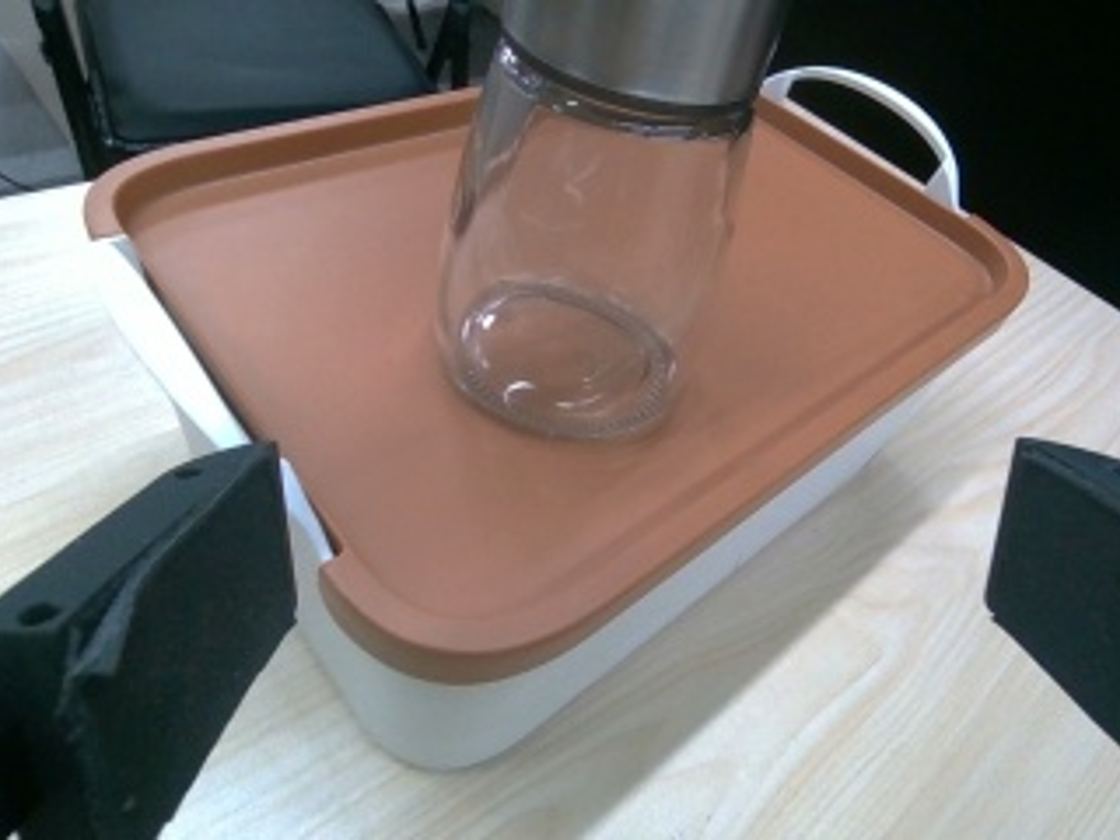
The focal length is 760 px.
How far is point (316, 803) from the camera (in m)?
0.200
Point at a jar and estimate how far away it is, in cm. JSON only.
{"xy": [593, 264], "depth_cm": 15.4}
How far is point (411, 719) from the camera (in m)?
0.180
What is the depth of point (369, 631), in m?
0.134
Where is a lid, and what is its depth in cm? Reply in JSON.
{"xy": [348, 330], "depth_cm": 19.1}
